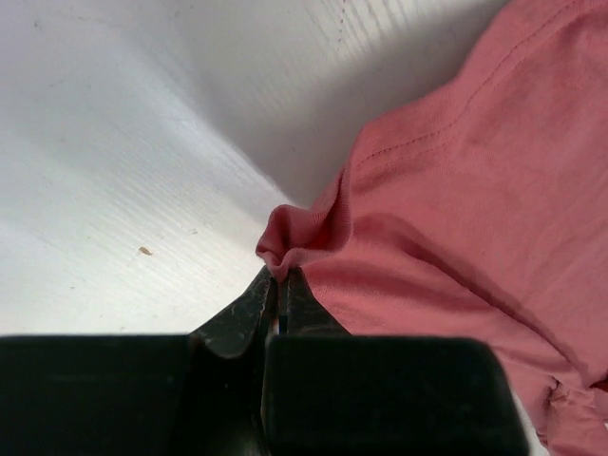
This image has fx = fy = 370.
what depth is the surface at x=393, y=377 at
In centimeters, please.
~3.2 cm

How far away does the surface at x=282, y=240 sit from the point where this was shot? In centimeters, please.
~15.6 cm

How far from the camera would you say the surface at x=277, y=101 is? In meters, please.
~0.141 m

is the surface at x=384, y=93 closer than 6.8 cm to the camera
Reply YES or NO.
NO

